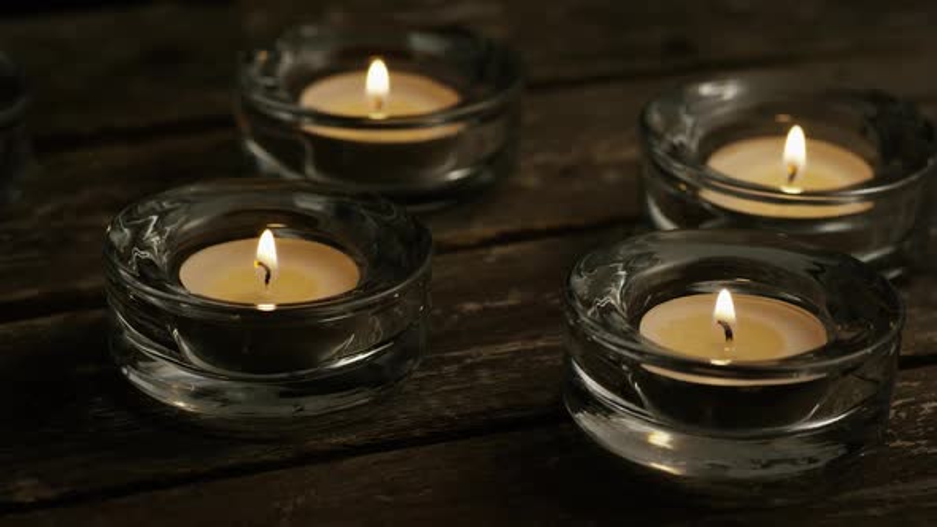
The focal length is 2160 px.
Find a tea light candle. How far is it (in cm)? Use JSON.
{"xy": [731, 332], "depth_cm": 45.0}
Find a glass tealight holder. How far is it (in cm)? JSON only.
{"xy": [731, 396], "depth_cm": 41.6}
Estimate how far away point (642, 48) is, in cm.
65.5
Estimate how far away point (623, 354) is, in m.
0.421
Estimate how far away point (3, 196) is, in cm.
53.5
